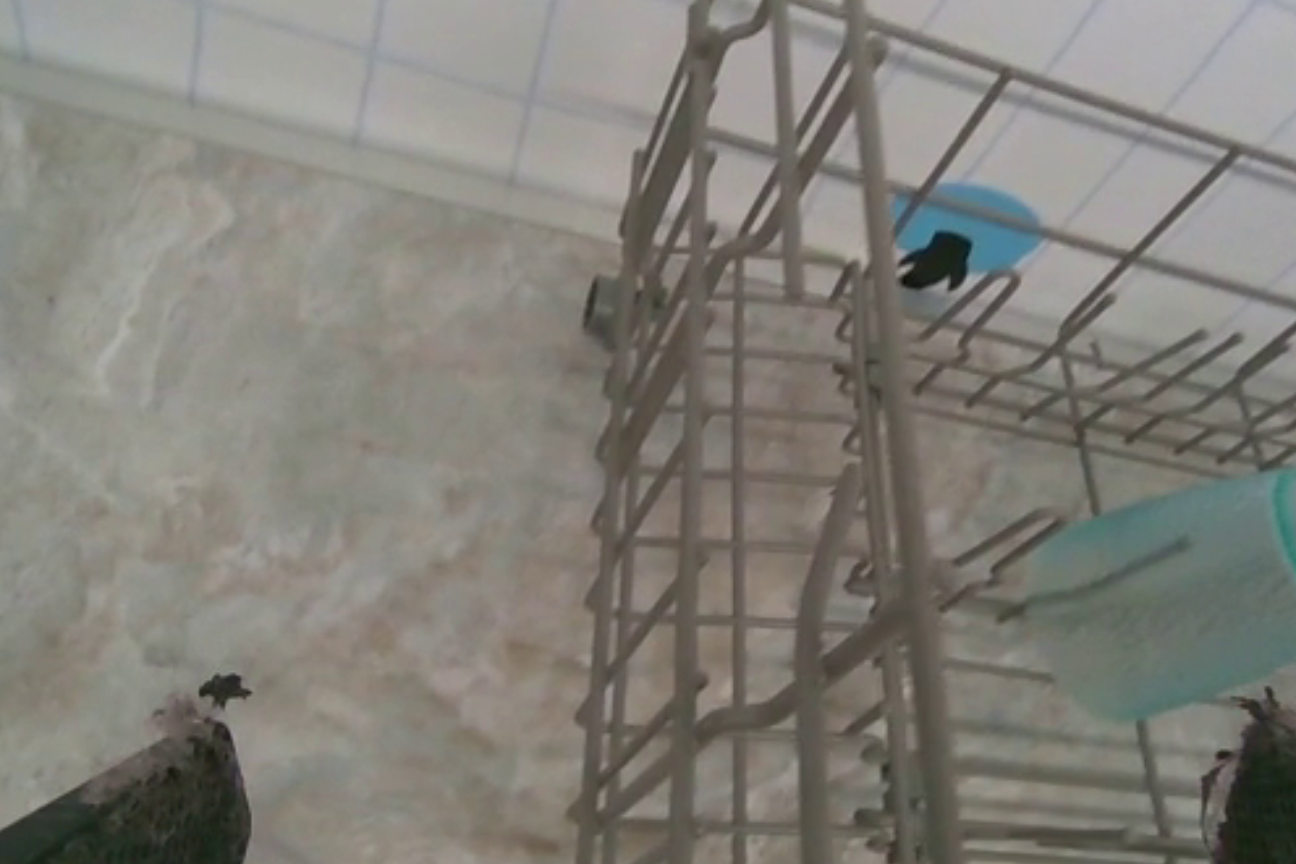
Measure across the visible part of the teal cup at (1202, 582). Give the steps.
Real size ≈ 6.7 cm
Edges: (1173, 496), (1237, 687)
Size in the image = sqrt((1237 - 1173)^2 + (687 - 496)^2) = 201 px
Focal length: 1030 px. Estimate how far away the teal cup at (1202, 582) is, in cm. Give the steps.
Depth = focal length * real size / size in the image = 1030 * 6.7 / 201 = 34.3 cm
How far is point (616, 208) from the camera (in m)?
0.53
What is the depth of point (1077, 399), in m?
0.54
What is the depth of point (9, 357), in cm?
36.3
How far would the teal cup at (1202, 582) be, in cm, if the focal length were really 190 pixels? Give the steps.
Depth = focal length * real size / size in the image = 190 * 6.7 / 201 = 6.3 cm
